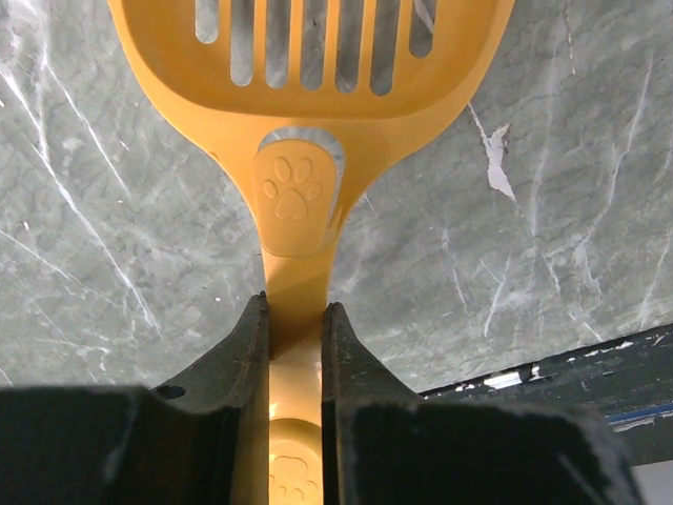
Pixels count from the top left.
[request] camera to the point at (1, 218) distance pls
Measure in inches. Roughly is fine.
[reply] ~8 in
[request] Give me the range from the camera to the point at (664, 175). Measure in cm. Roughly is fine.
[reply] ~17 cm
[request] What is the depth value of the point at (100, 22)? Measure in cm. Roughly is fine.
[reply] ~16 cm
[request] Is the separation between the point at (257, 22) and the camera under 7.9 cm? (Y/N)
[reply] N
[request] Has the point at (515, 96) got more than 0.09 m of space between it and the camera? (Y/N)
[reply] Y
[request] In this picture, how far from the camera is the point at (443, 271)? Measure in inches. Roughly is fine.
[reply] ~8 in
